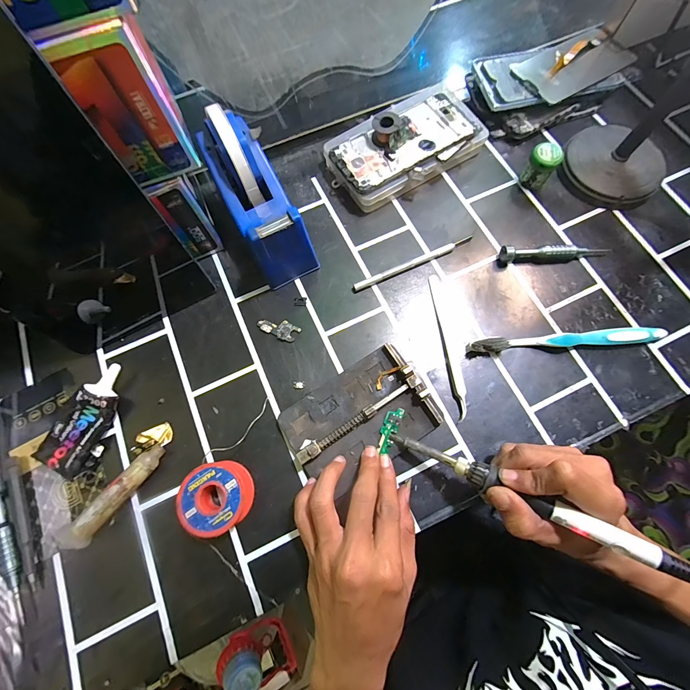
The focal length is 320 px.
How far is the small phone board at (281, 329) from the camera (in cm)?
32.8
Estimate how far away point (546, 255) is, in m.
0.331
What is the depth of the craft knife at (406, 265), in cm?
34.4
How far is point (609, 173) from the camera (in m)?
0.346
